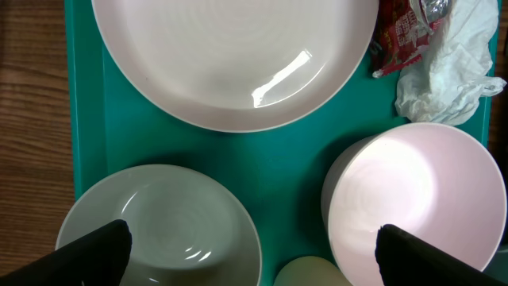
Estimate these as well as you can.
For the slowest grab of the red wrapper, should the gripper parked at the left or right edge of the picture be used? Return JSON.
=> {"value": "left"}
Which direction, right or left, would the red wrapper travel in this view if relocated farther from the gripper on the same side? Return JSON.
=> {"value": "right"}
